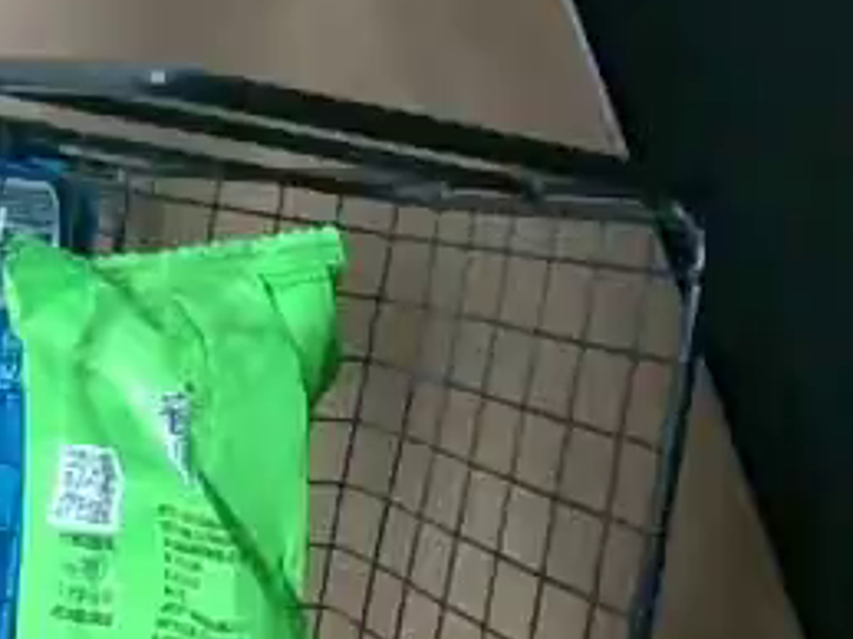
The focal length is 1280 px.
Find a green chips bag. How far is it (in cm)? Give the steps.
Location: (169, 541)
Edge pixels: (21, 566), (307, 566)
Size in pixels = 307 − 21 = 286 px
Real size ≈ 4.0 cm
Distance from the camera = focal length × real size / size in pixels = 1280 × 4.0 / 286 = 17.9 cm
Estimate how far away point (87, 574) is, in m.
0.177
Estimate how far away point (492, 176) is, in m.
0.241
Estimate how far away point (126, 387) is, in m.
0.176
